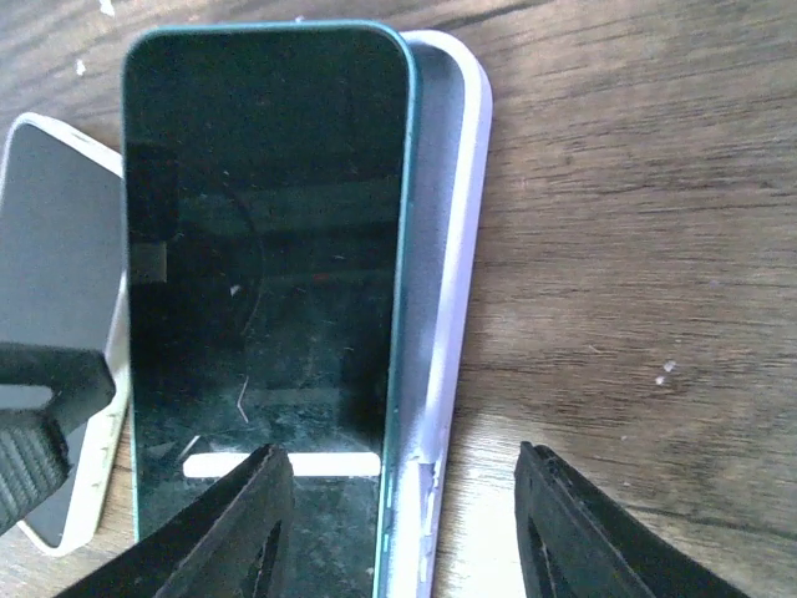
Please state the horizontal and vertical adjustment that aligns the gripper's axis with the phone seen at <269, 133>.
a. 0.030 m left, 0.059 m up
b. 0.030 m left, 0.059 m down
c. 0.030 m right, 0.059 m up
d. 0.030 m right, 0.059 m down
a.
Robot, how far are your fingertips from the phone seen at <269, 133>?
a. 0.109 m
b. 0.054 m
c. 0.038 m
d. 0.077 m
d.
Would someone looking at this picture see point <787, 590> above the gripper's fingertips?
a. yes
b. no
b.
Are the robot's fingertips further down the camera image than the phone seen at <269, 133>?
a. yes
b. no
a.
